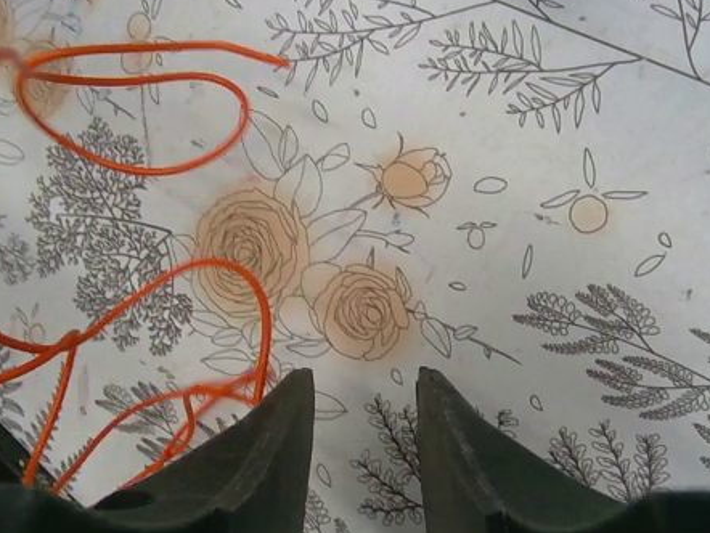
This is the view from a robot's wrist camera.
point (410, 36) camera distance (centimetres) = 17.4
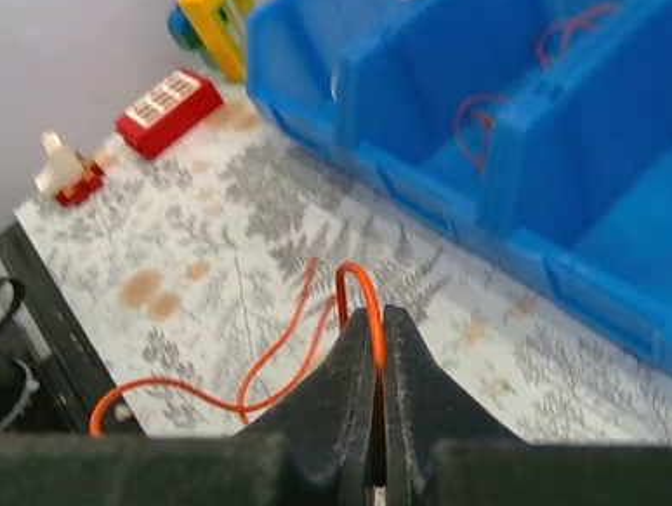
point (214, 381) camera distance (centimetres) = 48.1
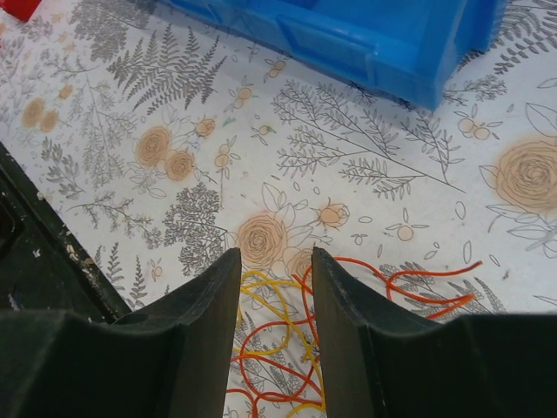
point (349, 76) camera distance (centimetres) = 22.0
